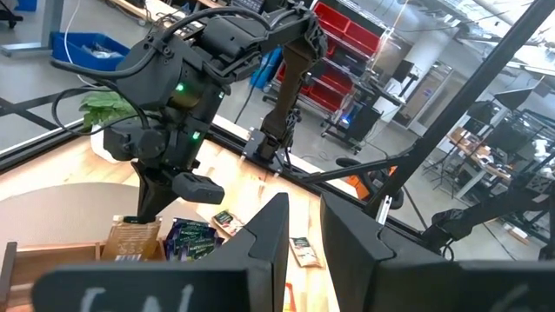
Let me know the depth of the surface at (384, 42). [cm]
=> 413.2 cm
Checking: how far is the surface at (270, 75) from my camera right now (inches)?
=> 157.2 in
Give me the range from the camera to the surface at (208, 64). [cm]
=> 31.3 cm
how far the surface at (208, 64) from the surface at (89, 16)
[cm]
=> 385.0 cm
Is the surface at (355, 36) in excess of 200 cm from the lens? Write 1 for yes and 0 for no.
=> 1
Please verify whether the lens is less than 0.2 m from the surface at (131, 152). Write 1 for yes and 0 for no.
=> 0
